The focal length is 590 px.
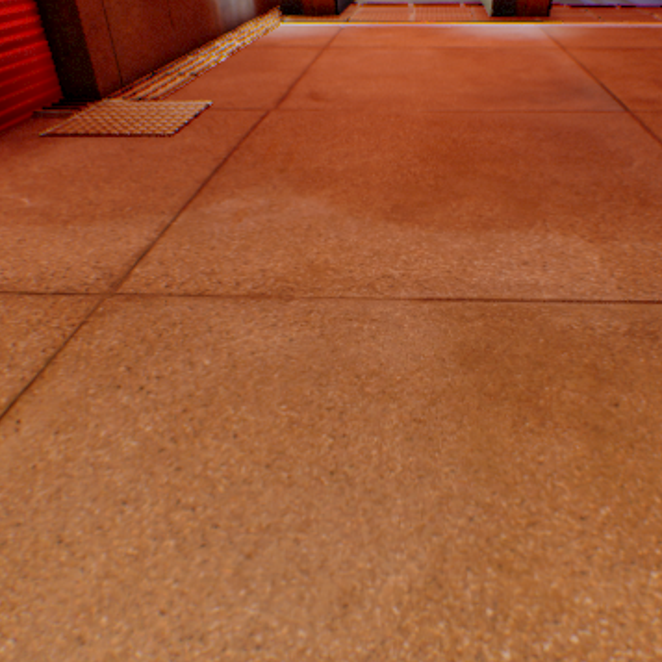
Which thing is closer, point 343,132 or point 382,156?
point 382,156

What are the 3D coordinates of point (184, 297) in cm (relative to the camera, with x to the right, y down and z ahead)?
(-30, -8, 132)

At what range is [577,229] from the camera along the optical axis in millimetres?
1456

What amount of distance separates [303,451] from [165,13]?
3.16 m

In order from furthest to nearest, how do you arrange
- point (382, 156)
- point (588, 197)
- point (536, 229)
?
1. point (382, 156)
2. point (588, 197)
3. point (536, 229)

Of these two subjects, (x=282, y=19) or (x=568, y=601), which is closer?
(x=568, y=601)

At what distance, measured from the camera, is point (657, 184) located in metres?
1.66

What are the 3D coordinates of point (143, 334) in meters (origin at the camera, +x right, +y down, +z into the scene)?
(-0.35, 0.00, 1.22)

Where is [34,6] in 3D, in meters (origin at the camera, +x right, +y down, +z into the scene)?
(-1.21, -1.35, 2.52)

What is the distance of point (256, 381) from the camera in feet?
3.52

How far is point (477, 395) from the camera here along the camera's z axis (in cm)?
99

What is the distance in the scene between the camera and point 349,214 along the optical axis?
1.62 meters

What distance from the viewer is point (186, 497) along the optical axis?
88 cm

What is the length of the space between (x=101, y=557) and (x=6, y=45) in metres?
2.30

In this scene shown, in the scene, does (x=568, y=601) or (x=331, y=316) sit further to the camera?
(x=331, y=316)

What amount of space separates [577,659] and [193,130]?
218 centimetres

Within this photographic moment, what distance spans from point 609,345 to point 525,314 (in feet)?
0.57

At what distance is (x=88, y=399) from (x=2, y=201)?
3.44 feet

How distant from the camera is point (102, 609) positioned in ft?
2.51

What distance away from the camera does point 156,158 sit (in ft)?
6.82

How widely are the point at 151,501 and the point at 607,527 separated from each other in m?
0.62

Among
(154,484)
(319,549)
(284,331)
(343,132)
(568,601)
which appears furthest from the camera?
(343,132)

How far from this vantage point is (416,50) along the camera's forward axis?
3.57 meters
